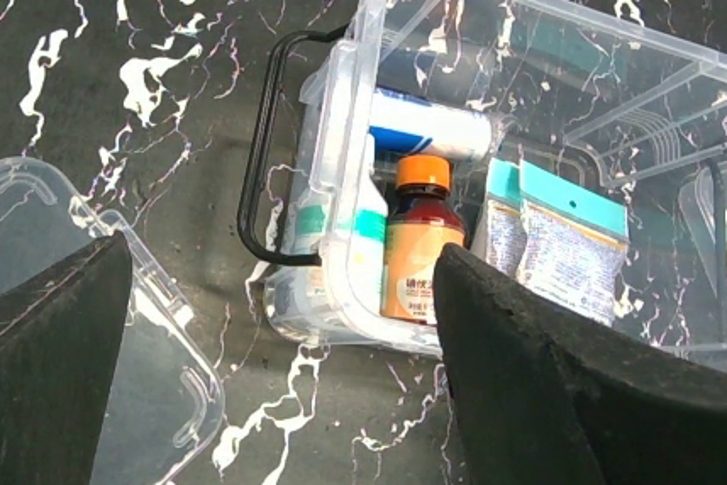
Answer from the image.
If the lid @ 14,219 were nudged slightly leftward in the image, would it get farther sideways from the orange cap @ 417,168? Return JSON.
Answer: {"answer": "yes"}
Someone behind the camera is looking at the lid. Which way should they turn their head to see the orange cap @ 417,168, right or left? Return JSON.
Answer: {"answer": "right"}
